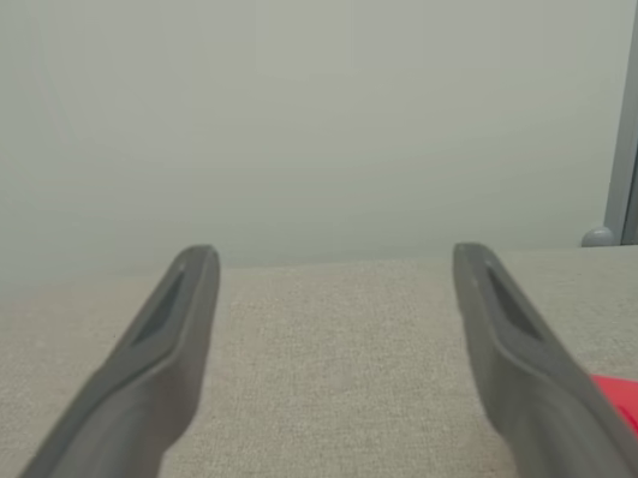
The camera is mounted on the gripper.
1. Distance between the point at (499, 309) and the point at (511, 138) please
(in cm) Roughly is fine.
Around 66 centimeters, point to point.
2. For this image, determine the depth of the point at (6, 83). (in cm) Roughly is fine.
The camera is 67 centimeters from the point at (6, 83).
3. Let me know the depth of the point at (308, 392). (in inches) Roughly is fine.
That's 13 inches.
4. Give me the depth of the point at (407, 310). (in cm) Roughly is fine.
Roughly 39 centimeters from the viewpoint.
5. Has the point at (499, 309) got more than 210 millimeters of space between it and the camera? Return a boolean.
false
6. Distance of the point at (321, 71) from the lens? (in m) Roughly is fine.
It's roughly 0.67 meters from the lens.
